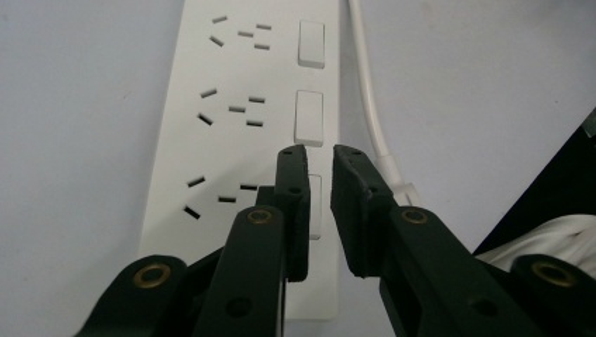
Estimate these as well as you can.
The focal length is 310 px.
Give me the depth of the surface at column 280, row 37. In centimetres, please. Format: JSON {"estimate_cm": 16.2}
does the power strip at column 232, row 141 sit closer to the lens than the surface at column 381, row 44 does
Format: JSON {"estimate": true}
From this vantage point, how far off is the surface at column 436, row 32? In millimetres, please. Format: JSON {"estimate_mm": 208}
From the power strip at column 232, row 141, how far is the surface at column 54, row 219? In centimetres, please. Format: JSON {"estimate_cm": 9.3}
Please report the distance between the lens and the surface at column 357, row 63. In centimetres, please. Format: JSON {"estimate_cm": 17.3}
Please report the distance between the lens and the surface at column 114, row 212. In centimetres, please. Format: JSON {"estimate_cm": 14.8}
